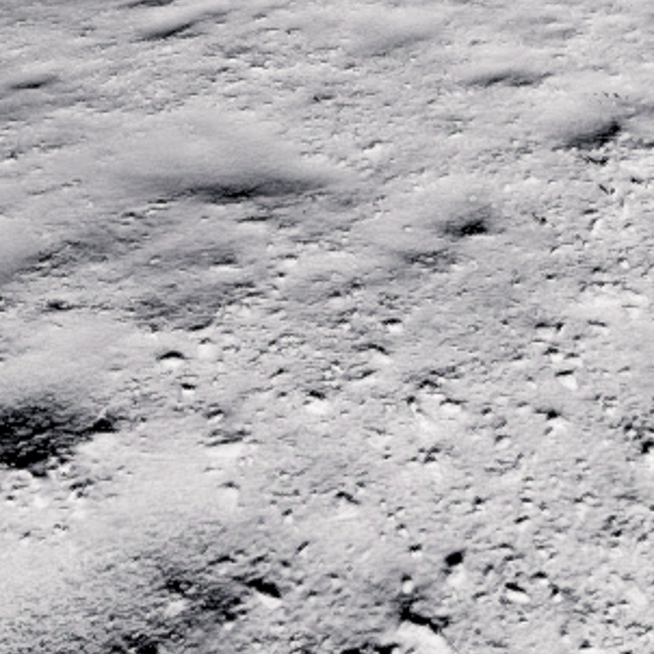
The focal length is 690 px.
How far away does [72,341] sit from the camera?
10.2 feet

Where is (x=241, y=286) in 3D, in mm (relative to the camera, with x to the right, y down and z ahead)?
(-397, -211, 3339)

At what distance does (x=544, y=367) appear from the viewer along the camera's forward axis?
2.85 metres

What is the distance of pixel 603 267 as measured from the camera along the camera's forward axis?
10.9 ft

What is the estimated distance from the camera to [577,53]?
5.29 metres

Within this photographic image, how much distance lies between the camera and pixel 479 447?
2570 mm

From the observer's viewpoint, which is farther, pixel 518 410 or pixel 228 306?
pixel 228 306

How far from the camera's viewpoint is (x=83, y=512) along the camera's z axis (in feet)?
8.04

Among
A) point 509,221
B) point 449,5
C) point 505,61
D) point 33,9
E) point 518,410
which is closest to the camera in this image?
point 518,410

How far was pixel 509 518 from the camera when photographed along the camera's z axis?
236cm

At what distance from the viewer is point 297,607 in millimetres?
2174

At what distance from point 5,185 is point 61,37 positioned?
308cm

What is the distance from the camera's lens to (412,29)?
19.2ft

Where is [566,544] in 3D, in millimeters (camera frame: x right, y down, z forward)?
(772, 676, 2291)

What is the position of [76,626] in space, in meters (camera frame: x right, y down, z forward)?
(-0.70, 0.83, 2.17)

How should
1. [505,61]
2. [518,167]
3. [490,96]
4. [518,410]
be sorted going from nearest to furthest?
[518,410], [518,167], [490,96], [505,61]

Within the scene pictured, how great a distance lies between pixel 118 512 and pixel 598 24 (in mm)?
5489

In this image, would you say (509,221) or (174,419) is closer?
(174,419)

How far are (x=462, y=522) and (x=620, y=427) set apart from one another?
76cm

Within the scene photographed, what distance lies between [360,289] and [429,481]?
1091mm

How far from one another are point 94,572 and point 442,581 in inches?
41.8

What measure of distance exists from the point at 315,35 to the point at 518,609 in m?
5.12

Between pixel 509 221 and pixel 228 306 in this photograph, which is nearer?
pixel 228 306
